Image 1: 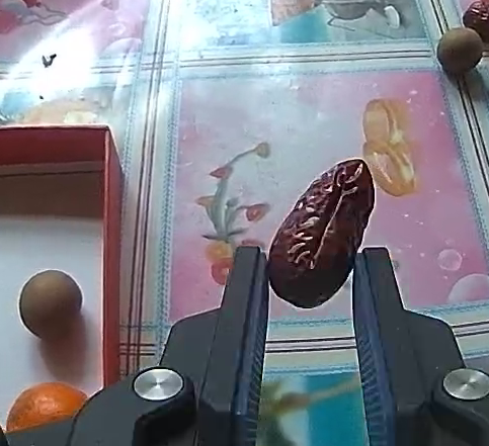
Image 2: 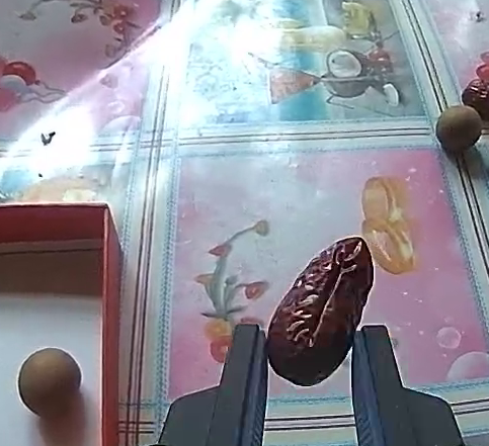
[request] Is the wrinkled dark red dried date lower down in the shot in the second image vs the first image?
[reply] yes
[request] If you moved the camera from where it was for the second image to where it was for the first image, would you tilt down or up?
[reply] down
